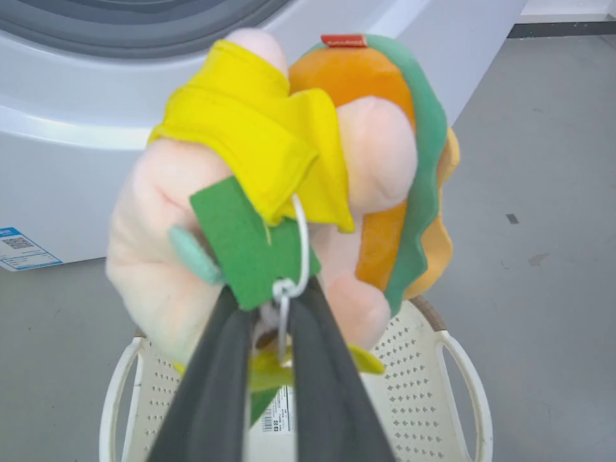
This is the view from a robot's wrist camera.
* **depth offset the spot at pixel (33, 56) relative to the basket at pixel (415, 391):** -131 mm
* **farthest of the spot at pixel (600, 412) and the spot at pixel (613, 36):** the spot at pixel (613, 36)
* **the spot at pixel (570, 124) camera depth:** 734 mm
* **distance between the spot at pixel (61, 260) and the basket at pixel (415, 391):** 496 mm
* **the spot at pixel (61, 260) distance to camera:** 424 mm
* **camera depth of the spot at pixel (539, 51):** 874 mm
